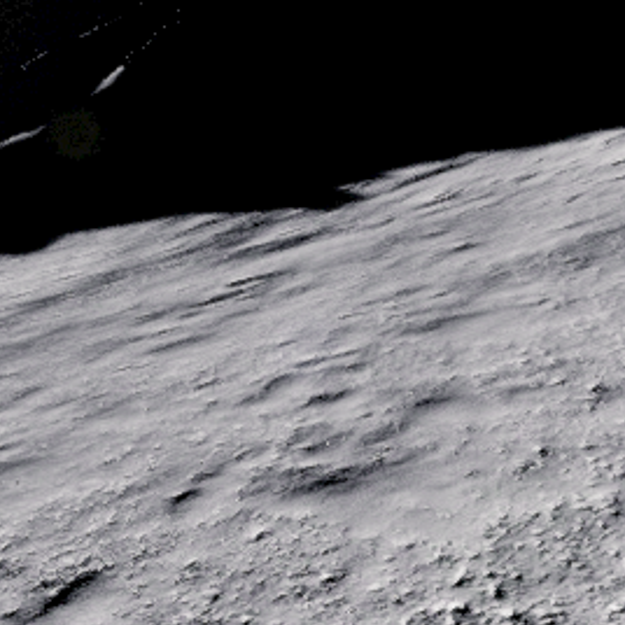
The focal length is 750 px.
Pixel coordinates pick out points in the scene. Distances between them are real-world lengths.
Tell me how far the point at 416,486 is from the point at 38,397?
6.39m

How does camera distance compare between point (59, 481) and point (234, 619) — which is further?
point (59, 481)

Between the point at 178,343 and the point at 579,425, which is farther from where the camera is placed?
the point at 178,343

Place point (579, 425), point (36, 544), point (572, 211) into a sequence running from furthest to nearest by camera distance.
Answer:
point (572, 211)
point (579, 425)
point (36, 544)

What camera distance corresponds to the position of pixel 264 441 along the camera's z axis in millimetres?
7809

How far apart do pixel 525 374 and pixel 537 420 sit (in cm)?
115

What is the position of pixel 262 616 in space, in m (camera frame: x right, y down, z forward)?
(-0.37, 1.96, 5.14)

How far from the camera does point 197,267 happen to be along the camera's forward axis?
18.0 metres

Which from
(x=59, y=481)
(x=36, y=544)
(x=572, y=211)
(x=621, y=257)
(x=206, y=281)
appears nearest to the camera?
(x=36, y=544)

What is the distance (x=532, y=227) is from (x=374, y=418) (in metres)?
7.78

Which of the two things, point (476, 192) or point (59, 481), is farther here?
point (476, 192)

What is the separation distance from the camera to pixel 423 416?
7754mm

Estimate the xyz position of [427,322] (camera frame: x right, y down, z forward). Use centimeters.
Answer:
(146, 9, 1061)

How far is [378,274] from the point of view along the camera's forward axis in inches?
545

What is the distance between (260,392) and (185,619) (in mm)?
4128

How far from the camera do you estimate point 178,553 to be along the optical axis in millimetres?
6023

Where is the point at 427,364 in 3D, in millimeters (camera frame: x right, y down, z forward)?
(1240, 559, 9104)

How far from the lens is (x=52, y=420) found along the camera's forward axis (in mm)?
9561

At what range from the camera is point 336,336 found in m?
10.8

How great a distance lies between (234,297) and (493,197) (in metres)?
6.86

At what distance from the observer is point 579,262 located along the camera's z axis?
39.3ft

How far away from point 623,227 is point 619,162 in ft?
17.5

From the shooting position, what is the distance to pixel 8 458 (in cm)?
858
